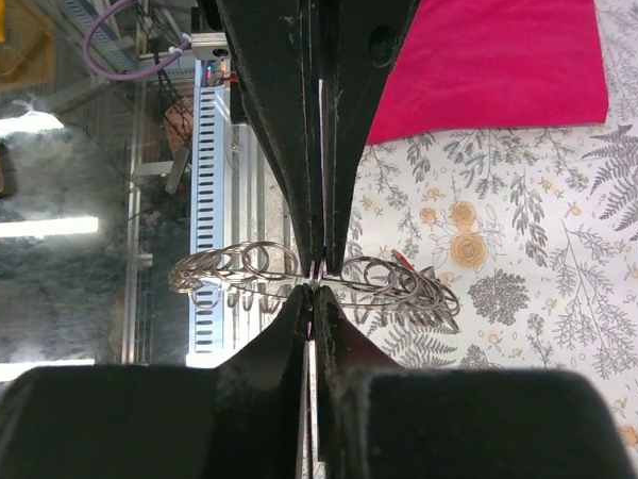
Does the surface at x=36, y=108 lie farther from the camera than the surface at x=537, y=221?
yes
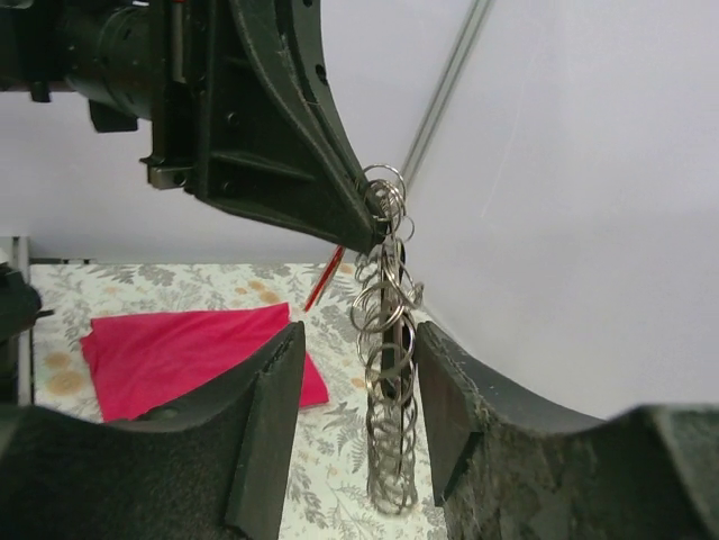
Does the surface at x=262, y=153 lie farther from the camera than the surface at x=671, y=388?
no
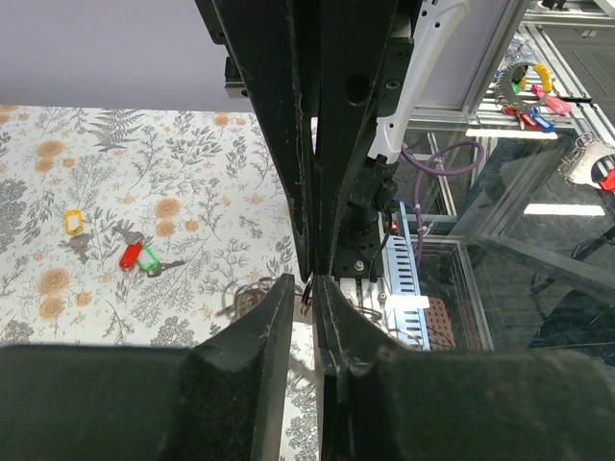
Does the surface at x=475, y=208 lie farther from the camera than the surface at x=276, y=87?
yes
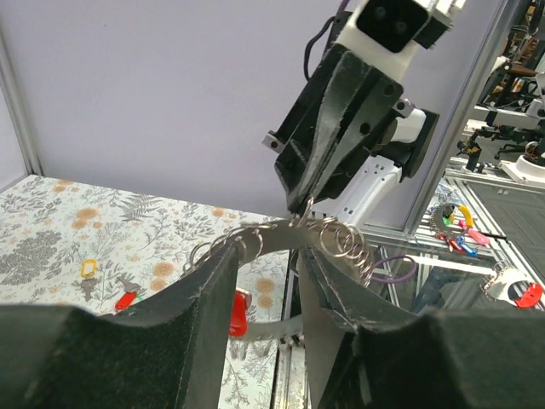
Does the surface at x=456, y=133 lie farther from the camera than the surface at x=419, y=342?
yes
